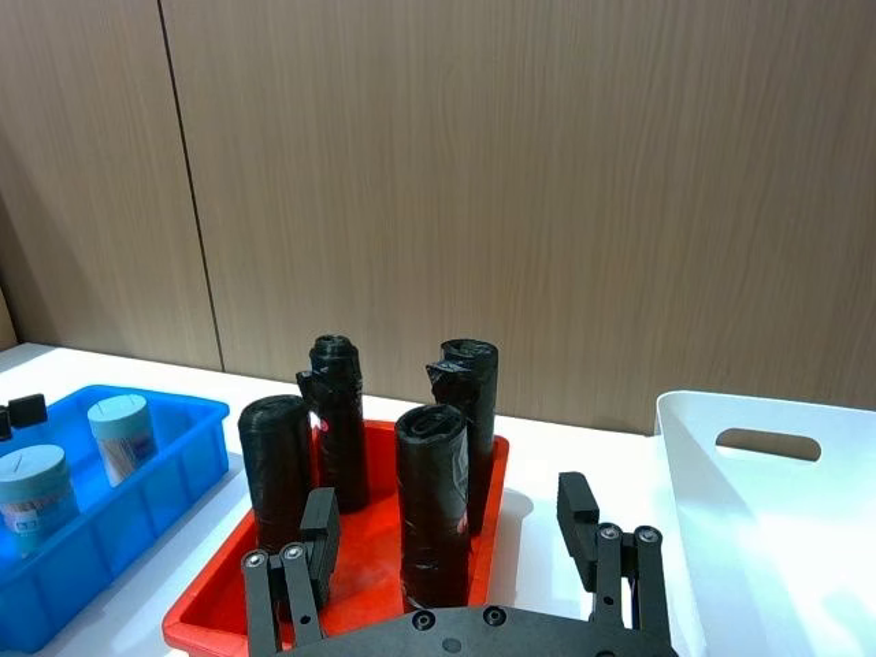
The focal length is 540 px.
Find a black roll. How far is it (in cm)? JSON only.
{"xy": [430, 431], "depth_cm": 31.8}
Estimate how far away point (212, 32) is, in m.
0.590
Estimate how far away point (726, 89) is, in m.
0.463
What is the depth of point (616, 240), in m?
0.538
